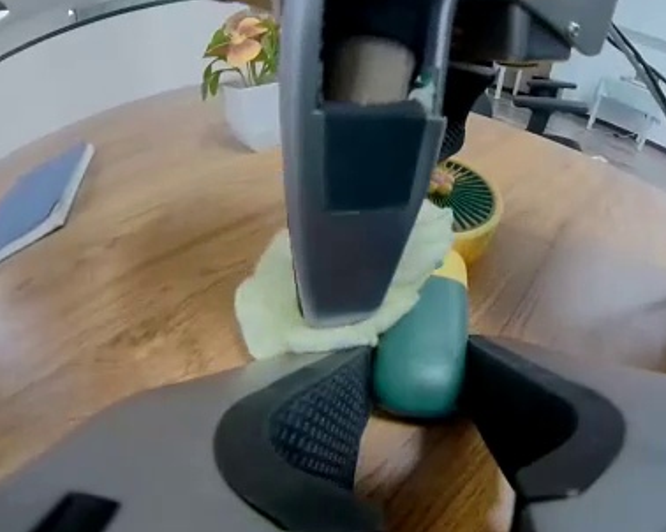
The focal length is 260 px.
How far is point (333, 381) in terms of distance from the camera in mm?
71

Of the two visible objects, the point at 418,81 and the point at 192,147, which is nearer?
the point at 418,81

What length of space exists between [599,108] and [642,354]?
4.239 metres

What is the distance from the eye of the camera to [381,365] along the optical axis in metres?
0.090

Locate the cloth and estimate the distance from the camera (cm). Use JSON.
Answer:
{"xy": [272, 314], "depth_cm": 11.5}

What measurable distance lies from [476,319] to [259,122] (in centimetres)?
25.4

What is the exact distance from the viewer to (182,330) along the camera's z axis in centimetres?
13.8

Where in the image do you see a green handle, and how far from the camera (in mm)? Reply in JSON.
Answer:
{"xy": [420, 360], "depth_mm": 84}

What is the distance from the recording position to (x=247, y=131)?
24.8cm

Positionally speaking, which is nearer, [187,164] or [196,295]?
[196,295]

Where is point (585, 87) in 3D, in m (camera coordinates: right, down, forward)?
(3.214, -2.298, 1.938)

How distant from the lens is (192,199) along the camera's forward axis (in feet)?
0.713

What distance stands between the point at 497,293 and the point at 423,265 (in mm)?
70

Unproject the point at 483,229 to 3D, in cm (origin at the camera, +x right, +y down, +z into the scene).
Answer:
(7.1, -1.6, 11.3)

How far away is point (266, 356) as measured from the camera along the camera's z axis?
0.116 m

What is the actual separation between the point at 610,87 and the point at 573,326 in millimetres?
4223

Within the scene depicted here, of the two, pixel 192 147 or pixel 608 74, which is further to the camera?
pixel 608 74

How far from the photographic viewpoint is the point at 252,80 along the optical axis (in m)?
0.218

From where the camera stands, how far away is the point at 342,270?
8.5 cm
